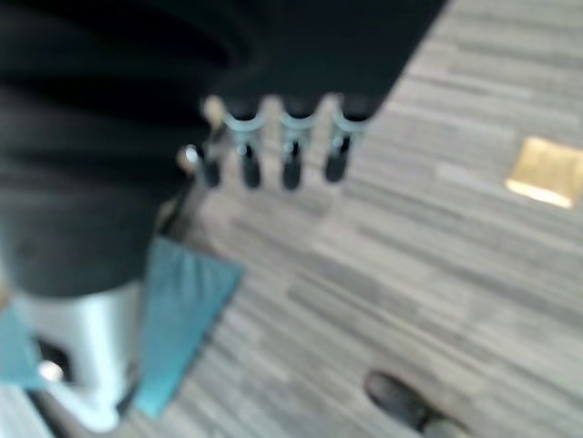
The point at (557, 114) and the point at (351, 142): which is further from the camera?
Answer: The point at (557, 114)
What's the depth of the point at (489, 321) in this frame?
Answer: 500 mm
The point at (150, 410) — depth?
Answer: 665 mm
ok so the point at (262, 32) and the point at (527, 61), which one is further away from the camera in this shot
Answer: The point at (527, 61)
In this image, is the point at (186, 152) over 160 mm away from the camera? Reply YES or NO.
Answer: NO
